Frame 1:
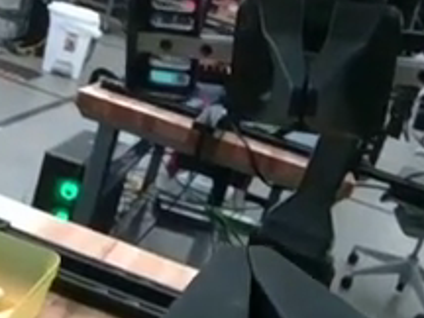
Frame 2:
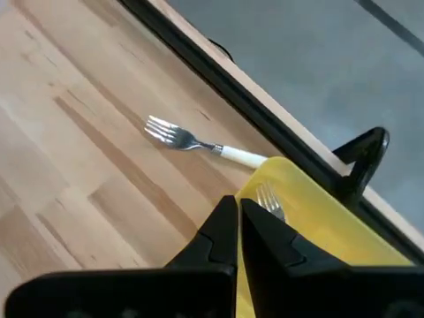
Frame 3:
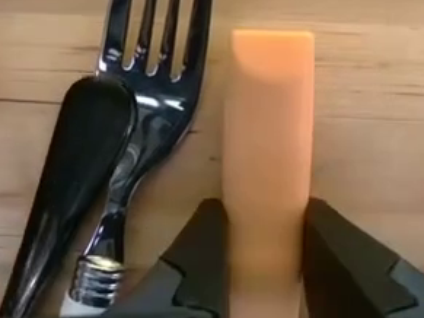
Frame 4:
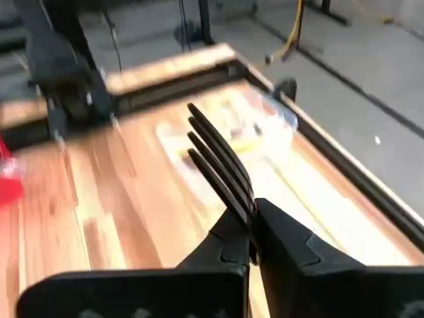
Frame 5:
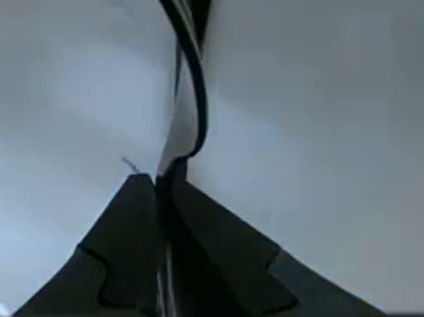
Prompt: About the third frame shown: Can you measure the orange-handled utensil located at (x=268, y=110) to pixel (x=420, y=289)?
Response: 0.04 m

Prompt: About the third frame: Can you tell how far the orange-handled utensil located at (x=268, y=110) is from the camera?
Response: 0.09 m

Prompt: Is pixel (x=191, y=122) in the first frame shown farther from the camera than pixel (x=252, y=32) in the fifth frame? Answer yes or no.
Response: Yes

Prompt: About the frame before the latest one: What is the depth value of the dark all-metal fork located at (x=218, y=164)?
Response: 0.10 m

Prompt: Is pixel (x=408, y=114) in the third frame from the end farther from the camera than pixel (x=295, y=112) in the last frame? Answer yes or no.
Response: No

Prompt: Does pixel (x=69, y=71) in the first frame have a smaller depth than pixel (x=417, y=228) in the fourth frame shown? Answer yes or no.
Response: No

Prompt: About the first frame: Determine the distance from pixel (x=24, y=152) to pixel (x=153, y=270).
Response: 3.09 m

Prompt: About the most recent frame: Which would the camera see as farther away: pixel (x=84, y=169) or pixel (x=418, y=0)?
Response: Pixel (x=84, y=169)

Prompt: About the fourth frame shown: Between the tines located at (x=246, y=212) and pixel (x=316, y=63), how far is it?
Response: 2.54 m

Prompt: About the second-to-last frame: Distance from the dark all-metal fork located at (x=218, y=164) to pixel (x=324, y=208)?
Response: 0.37 m

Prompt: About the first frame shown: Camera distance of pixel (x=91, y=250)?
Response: 0.79 m

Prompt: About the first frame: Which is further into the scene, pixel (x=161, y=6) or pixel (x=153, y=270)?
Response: Pixel (x=153, y=270)

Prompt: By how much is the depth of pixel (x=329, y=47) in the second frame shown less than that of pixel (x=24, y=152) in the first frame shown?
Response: 2.29 m

